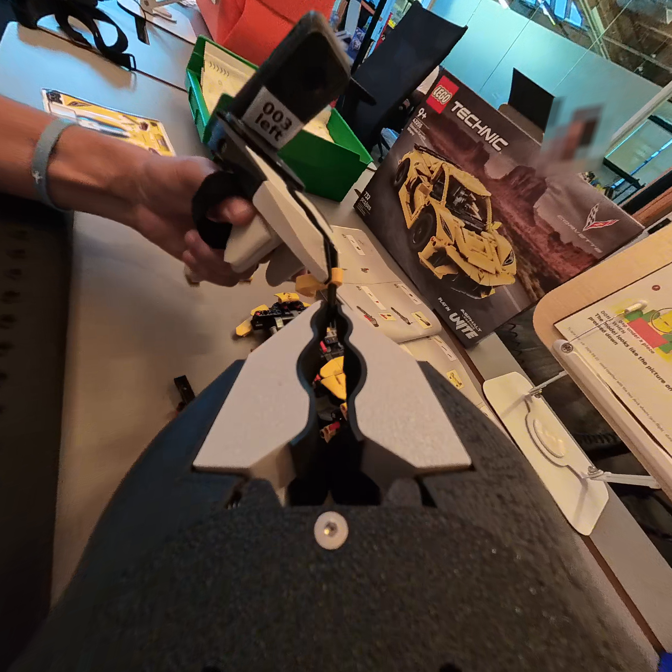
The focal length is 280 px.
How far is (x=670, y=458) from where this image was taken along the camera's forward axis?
28.7cm

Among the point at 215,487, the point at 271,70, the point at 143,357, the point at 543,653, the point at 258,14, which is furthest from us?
the point at 258,14

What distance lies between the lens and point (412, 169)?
512 mm

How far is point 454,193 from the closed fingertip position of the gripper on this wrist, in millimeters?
435

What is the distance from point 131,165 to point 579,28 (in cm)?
517.7

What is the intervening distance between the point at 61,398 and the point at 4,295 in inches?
3.26

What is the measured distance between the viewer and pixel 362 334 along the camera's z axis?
0.110m

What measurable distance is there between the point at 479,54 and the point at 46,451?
18.581 ft

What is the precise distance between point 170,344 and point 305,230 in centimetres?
17.7

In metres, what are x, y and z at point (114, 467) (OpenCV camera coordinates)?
(-0.146, 0.087, 0.186)

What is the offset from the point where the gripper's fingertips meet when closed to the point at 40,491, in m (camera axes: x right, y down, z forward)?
(-0.162, 0.101, 0.003)

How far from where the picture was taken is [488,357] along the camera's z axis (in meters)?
0.530

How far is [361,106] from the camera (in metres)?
1.184

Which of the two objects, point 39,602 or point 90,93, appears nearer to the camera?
point 39,602

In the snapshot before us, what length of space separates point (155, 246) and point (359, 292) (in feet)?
0.856

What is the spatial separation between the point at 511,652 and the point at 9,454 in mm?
233

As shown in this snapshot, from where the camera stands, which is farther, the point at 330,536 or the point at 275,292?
the point at 275,292

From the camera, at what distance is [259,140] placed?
0.694ft

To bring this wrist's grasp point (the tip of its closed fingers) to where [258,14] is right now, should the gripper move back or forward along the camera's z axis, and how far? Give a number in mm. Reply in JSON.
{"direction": "forward", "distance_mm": 572}

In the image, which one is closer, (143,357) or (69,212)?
(143,357)

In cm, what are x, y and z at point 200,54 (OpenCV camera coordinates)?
(-23.3, -48.3, 48.3)

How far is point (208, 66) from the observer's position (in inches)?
19.22

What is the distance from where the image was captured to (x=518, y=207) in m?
0.414

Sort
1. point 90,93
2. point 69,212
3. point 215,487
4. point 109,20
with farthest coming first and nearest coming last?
point 109,20 → point 90,93 → point 69,212 → point 215,487

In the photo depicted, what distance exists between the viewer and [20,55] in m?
0.378

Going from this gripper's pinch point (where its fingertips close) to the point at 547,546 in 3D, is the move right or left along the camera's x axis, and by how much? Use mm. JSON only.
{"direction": "right", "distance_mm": 39}

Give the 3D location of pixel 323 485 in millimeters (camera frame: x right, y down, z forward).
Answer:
(-10, 121, 228)
